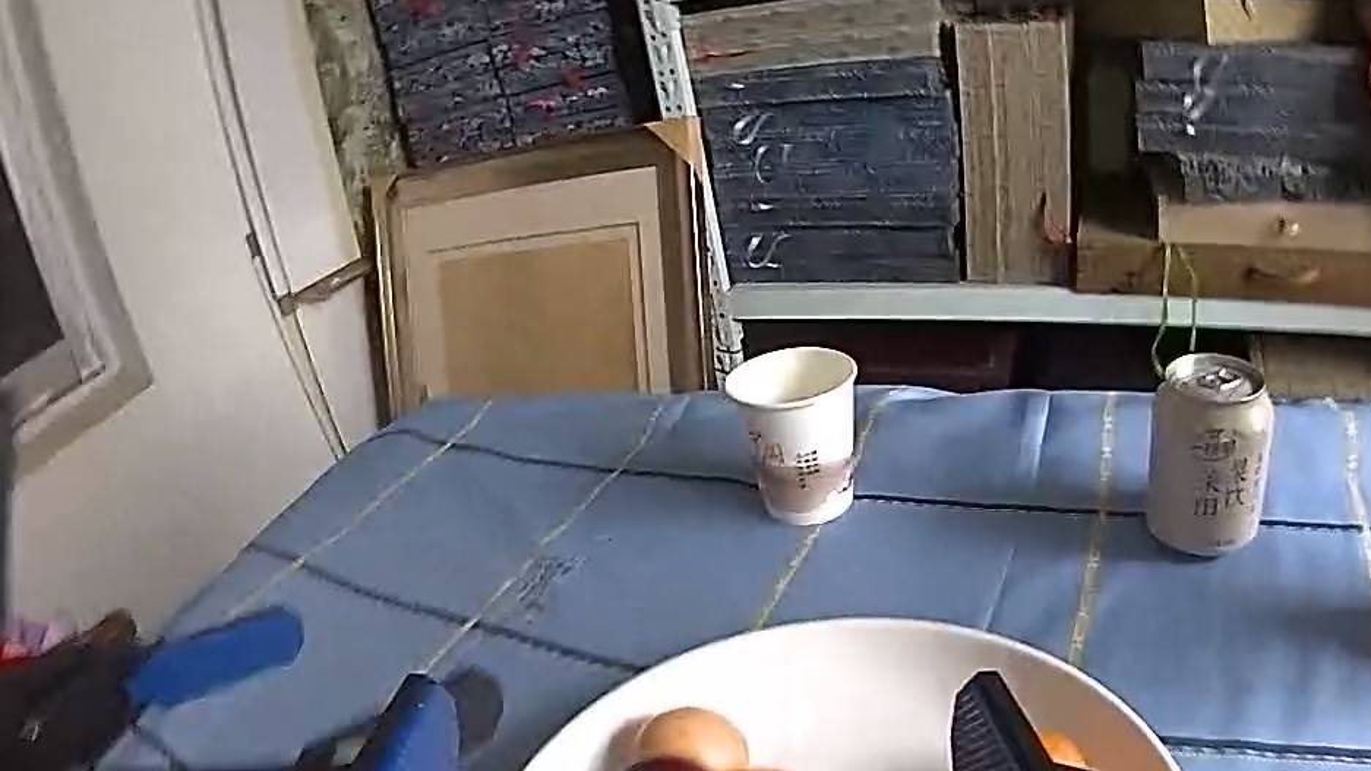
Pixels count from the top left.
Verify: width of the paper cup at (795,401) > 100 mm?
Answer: No
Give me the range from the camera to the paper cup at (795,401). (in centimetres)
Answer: ~47.7 cm
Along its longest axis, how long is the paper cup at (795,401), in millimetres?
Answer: ~100 mm
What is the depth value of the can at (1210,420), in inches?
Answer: ~15.1 in
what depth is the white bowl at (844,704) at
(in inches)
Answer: ~14.5 in
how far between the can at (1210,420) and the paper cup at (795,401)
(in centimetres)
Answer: ~21.5 cm
